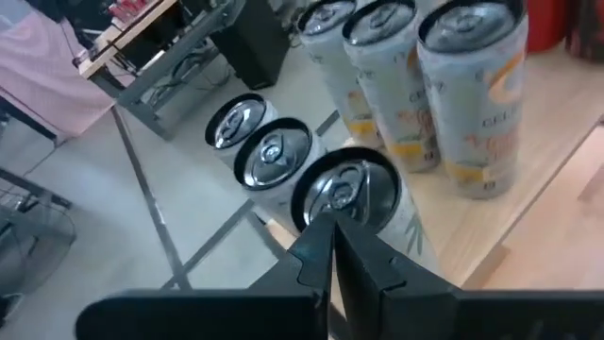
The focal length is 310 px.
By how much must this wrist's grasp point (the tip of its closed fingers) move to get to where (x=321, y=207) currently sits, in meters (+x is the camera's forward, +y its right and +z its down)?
(0.032, -0.002, -0.003)

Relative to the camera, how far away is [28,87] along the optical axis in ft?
11.15

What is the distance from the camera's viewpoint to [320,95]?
2.07m

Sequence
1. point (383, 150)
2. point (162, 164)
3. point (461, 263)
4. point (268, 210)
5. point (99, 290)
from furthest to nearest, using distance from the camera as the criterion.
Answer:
point (162, 164) > point (99, 290) > point (383, 150) > point (461, 263) > point (268, 210)

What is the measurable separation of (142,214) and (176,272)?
0.73 m

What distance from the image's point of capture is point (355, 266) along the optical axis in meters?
0.07

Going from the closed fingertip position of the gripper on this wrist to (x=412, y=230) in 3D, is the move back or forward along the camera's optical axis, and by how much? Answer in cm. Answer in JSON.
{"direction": "forward", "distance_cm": 2.5}

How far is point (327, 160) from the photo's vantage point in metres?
0.15

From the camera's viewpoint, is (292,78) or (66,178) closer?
(292,78)

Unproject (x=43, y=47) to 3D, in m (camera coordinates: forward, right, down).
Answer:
(3.290, -2.837, -1.359)

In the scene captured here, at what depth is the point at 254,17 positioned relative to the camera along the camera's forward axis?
222.5 centimetres

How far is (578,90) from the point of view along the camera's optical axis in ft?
0.92

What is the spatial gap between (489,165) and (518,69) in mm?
78

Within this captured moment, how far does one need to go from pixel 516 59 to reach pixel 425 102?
77 mm

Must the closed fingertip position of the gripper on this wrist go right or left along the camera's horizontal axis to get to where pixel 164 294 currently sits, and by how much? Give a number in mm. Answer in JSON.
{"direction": "left", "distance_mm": 26}

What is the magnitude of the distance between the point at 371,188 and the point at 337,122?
175.4 cm

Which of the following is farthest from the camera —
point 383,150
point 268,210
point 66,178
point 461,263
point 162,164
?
point 66,178

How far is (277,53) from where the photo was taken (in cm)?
247.1

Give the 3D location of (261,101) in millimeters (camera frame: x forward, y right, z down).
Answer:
(218, -31, -51)

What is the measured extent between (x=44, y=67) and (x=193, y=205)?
2.89m

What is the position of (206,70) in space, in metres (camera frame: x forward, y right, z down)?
(2.880, -0.932, -0.968)

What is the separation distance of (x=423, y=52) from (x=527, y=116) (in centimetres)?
18.4

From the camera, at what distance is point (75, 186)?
3.08 meters

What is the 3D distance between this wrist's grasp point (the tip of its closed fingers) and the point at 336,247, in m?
0.02

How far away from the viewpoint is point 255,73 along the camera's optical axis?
2.34 m

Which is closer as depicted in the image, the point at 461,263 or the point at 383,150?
the point at 461,263

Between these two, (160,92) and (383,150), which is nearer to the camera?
(383,150)
